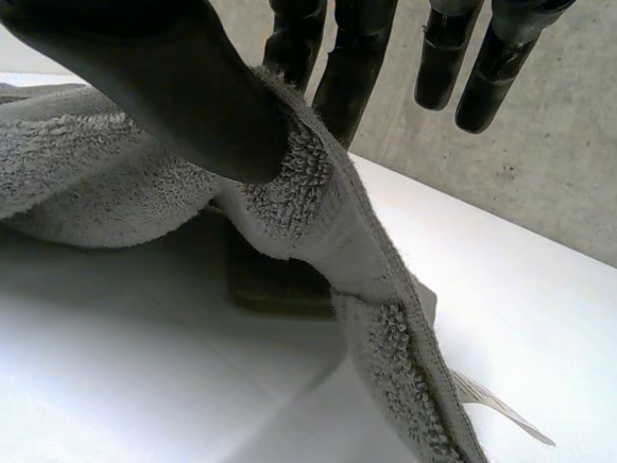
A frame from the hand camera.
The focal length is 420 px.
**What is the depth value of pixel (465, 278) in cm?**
46.4 centimetres.

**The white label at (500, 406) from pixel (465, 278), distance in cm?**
17.7 centimetres.

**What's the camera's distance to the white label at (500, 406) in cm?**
30.7 centimetres.

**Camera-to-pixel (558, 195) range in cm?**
61.1 centimetres.

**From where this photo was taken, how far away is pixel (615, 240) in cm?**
58.4 centimetres.

